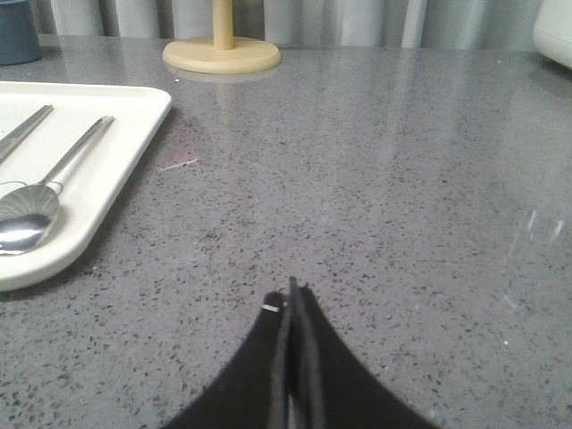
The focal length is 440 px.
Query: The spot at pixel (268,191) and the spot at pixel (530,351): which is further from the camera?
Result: spot at pixel (268,191)
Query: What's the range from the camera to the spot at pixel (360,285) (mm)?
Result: 215
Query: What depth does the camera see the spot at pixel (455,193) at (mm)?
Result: 294
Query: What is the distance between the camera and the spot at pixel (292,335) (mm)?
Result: 91
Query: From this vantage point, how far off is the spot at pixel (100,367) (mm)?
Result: 171
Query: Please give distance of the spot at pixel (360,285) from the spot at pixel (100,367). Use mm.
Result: 119
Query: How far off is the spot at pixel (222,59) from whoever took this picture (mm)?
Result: 520
